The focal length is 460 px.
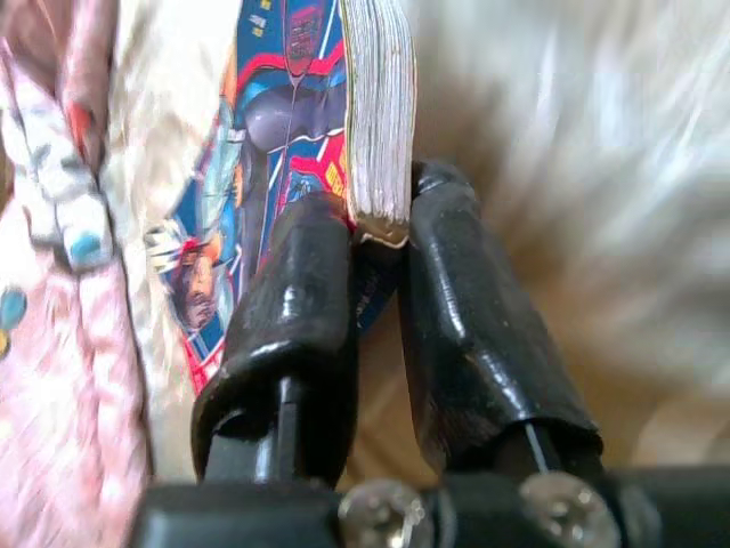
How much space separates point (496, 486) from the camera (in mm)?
56

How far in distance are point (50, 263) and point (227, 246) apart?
27.8 centimetres

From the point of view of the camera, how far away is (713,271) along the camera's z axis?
9.1 cm

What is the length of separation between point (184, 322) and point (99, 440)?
0.129m

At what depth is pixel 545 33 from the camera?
0.384 ft

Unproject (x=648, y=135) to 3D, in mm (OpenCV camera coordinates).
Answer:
(63, -29, 98)

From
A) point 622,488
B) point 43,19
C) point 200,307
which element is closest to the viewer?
point 622,488

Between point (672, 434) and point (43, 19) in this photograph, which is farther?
point (43, 19)

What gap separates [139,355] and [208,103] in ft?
0.545

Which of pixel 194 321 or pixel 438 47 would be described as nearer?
pixel 438 47

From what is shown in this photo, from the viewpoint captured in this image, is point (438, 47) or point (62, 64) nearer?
point (438, 47)

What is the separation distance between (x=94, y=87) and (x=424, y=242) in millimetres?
489

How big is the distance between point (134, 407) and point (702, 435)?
0.302 m

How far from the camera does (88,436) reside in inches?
12.09

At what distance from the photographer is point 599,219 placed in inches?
4.07

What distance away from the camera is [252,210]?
0.179 meters

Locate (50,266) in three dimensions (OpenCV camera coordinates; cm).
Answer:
(-26.7, -0.1, 38.7)

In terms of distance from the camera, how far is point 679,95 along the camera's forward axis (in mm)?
95

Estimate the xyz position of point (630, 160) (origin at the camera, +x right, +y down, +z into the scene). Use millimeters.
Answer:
(60, -24, 100)

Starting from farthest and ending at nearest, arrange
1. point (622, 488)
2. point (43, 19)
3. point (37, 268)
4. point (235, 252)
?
point (43, 19) > point (37, 268) > point (235, 252) > point (622, 488)

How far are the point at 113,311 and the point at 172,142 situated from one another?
144mm

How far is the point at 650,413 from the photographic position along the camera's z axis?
10.1 centimetres

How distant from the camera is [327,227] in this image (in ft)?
0.228
